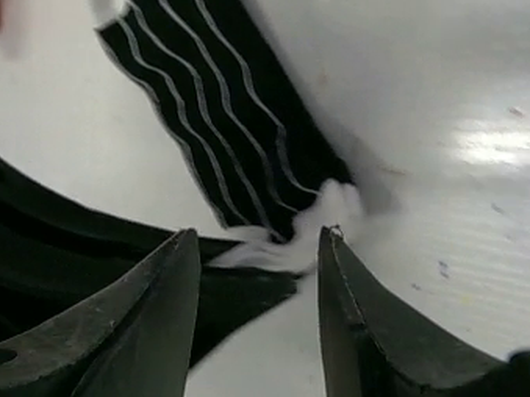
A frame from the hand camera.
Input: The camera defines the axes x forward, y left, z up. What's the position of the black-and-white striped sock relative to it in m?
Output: (0.256, 0.043, 0.062)
